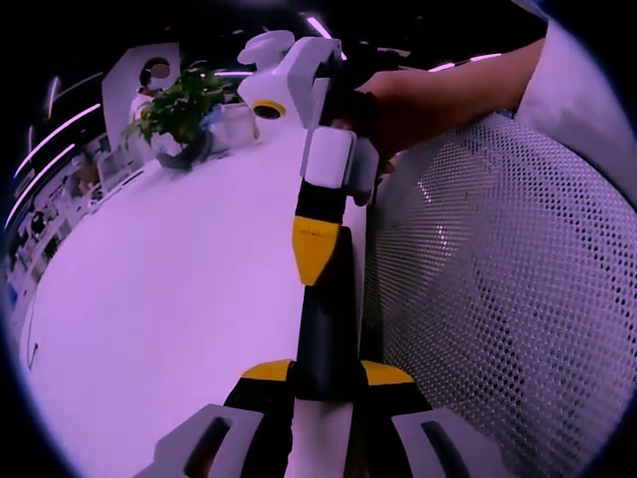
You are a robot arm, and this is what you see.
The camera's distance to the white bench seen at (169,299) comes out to 6 in.
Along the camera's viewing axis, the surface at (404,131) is 5 in out.
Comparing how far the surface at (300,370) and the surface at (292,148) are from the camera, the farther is the surface at (292,148).
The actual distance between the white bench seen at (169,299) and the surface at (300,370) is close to 6 in.
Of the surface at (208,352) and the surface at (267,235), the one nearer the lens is the surface at (208,352).
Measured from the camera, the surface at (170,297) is 6 in away.
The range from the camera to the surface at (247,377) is 3 in.
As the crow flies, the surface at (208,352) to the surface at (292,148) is 18 in.
